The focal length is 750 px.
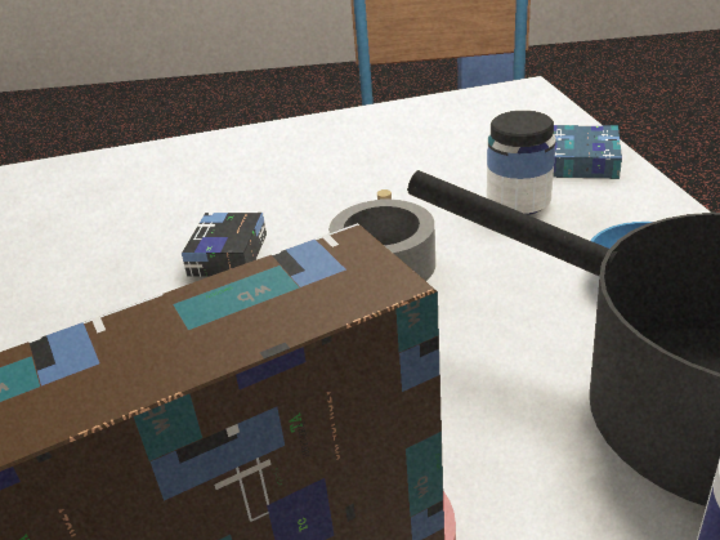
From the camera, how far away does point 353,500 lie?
0.268 metres

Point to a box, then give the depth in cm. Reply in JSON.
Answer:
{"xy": [223, 242], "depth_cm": 77.7}

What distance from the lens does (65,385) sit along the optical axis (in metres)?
0.214

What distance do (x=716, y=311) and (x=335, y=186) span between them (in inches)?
18.14

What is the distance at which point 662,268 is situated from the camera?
24.02 inches

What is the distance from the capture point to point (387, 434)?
25.9 cm

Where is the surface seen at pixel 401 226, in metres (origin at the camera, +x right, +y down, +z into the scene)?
(0.043, -0.046, 0.783)

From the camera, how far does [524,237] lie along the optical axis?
58.0 centimetres

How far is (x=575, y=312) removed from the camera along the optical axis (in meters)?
0.683

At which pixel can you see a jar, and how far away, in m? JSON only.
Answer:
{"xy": [521, 160], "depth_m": 0.786}

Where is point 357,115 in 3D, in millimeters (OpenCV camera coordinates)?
(-4, -228, 1103)

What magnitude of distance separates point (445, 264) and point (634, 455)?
292 mm

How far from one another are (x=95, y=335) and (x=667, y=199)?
2.430 ft

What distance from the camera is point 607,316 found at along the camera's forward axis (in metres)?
0.511

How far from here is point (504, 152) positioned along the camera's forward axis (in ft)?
2.589
